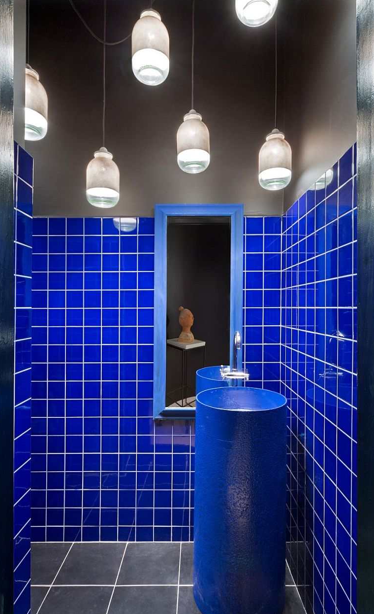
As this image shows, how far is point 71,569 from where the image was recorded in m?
2.04

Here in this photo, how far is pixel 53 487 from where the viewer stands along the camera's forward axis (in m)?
2.35

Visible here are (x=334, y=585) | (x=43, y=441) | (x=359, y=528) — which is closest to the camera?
(x=359, y=528)

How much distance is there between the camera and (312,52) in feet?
6.20

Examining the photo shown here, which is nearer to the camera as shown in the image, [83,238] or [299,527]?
[299,527]

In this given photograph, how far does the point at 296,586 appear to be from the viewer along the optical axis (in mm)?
1905

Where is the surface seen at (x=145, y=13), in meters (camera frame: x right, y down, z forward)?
(-0.16, -1.16, 1.46)

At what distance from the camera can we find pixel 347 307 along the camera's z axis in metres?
1.30

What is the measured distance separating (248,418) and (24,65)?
1582 millimetres

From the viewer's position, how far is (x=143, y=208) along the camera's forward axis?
242 centimetres

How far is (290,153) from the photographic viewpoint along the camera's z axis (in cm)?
189

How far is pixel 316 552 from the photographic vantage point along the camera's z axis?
1589mm

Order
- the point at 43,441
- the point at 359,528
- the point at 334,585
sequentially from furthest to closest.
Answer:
1. the point at 43,441
2. the point at 334,585
3. the point at 359,528

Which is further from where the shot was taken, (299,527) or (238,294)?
(238,294)

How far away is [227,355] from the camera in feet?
7.99

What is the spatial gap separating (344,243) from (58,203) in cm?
186

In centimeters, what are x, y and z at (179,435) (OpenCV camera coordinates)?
(-5, 87, 236)

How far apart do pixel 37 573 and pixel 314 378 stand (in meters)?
1.93

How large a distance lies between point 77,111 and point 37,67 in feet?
1.25

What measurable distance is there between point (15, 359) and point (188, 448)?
165 centimetres

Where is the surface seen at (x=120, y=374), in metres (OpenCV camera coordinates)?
(-0.45, 0.46, 2.37)

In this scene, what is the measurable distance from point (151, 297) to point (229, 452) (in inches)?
45.1

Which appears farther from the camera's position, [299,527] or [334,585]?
[299,527]
